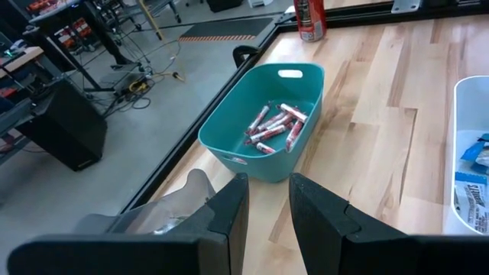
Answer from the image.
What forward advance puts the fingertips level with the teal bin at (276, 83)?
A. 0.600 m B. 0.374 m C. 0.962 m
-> B. 0.374 m
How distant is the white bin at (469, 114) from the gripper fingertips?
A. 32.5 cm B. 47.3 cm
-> A. 32.5 cm
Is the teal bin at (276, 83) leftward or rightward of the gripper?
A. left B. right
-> B. right
